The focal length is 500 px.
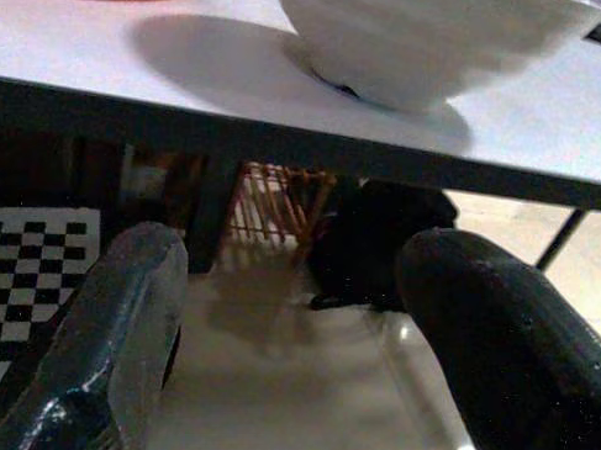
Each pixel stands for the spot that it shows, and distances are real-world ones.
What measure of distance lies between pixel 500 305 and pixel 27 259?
0.80 meters

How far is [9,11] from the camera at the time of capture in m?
0.19

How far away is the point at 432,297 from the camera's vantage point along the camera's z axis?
0.09 meters

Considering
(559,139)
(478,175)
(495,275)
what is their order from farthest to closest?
(559,139), (478,175), (495,275)

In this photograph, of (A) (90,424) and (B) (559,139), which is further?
(B) (559,139)

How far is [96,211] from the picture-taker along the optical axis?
2.918 feet

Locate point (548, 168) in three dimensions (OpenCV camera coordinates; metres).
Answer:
(0.111, -0.026, 0.231)

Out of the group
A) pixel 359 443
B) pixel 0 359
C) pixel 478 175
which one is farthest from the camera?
pixel 359 443

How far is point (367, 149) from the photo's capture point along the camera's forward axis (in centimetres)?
19.2

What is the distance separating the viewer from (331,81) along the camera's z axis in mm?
233

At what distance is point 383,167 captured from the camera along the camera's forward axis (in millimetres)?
198

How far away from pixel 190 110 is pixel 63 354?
122 mm

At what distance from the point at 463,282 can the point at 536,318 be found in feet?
0.05

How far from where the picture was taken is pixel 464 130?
0.24 metres

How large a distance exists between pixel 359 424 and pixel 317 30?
2.961ft

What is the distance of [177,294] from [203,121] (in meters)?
0.09

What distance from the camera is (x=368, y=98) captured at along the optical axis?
226 mm

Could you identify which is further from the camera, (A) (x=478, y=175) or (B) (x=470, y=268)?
(A) (x=478, y=175)

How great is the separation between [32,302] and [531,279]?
72.3 centimetres

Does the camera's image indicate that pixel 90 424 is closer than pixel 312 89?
Yes

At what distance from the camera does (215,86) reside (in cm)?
19.3

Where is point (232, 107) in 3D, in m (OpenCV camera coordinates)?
(-0.026, -0.043, 0.181)

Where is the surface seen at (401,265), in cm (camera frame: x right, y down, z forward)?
(2.1, 0.8, 10.5)
